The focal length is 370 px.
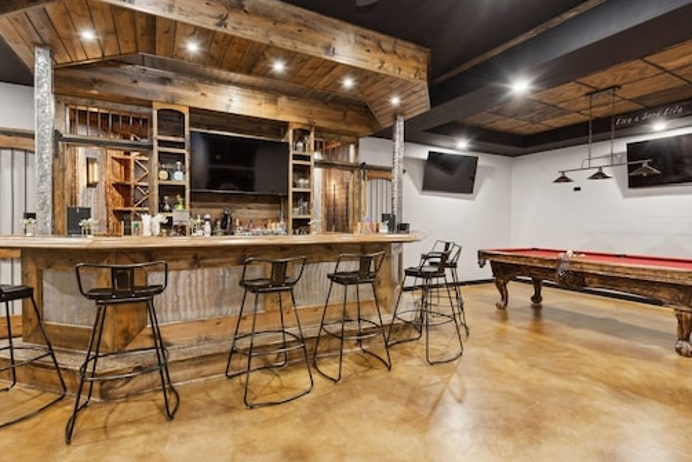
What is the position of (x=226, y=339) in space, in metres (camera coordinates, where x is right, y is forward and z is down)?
(-1.04, 3.23, 0.94)

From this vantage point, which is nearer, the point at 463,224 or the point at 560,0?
the point at 560,0

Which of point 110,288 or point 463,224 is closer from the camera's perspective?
point 110,288

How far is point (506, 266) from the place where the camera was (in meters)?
5.48

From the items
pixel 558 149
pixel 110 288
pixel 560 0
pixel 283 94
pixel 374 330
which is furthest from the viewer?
pixel 558 149

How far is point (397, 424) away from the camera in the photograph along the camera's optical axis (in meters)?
2.45

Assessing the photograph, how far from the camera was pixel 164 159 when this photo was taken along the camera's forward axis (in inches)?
177

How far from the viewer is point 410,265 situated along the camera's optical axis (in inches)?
280

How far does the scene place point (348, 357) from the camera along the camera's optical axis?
11.8 feet

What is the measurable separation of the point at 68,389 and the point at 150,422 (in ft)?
2.87

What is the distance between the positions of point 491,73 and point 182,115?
3.59 meters

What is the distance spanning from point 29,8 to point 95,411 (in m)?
2.79

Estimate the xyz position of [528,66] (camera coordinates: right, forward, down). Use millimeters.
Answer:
(1759, 3609, -1587)

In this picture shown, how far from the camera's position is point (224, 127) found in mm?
5074

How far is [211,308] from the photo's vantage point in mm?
3200

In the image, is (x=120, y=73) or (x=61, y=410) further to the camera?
(x=120, y=73)

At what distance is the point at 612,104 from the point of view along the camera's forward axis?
5324 mm

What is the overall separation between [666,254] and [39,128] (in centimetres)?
819

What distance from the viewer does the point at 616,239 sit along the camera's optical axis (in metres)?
6.62

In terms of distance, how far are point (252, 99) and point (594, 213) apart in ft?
20.7

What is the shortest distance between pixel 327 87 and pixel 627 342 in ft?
14.3

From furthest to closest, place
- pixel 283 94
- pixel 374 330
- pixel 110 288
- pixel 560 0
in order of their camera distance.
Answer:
pixel 283 94
pixel 374 330
pixel 560 0
pixel 110 288

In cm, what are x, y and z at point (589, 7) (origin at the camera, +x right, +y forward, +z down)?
(202, 310, -186)
